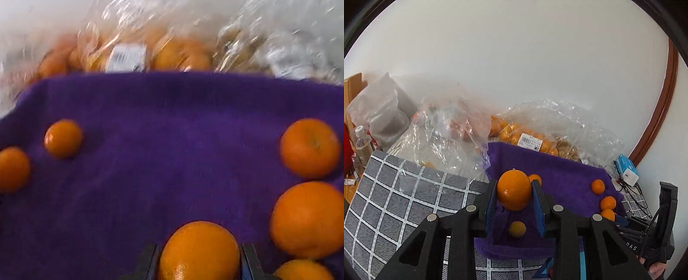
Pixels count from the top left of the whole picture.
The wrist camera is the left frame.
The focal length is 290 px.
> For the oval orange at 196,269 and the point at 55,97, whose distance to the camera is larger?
I think the point at 55,97.
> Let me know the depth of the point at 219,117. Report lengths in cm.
I'd say 23.2 centimetres.
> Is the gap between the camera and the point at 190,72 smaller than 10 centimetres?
No.
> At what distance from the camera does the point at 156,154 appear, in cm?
21.6 centimetres, roughly.
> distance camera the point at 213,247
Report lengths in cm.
Approximately 9.8 centimetres.
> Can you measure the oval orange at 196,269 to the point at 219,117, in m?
Best guess: 0.157 metres.
